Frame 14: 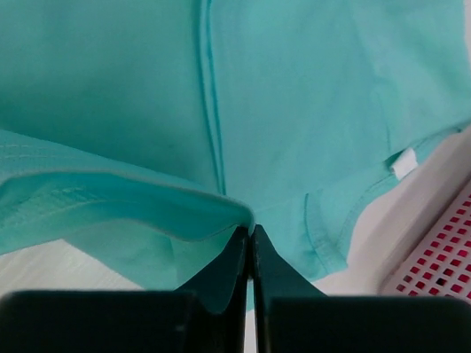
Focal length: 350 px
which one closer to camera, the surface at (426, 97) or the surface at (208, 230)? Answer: surface at (208, 230)
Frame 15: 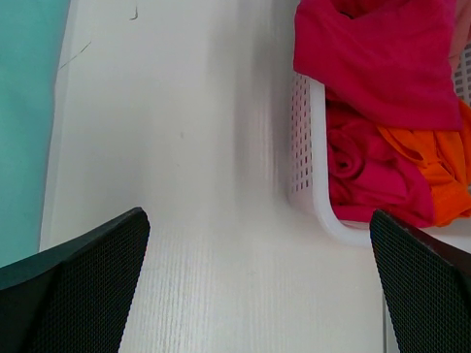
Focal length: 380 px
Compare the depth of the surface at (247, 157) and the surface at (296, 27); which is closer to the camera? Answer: surface at (296, 27)
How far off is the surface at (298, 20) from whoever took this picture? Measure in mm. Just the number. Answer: 273
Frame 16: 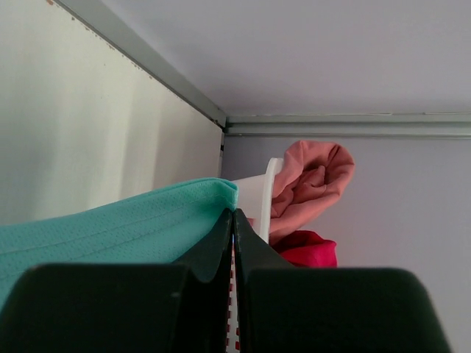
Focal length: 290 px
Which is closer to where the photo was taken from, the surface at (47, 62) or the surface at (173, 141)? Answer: surface at (47, 62)
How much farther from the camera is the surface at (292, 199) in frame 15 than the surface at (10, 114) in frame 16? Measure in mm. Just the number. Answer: 232
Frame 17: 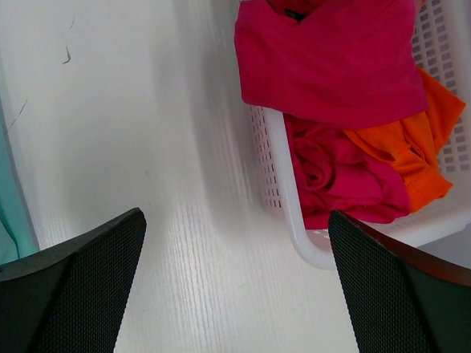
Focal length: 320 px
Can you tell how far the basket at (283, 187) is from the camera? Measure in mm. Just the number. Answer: 221
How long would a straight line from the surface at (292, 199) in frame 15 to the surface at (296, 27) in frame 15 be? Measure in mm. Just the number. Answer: 164
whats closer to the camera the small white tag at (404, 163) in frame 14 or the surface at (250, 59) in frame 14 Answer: surface at (250, 59) in frame 14
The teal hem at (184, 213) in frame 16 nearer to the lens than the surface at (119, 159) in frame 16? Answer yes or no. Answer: Yes.
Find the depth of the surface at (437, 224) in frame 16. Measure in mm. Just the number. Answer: 399
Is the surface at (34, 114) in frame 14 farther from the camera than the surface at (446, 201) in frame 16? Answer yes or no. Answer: No.
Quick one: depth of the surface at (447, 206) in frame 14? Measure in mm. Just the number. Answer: 336
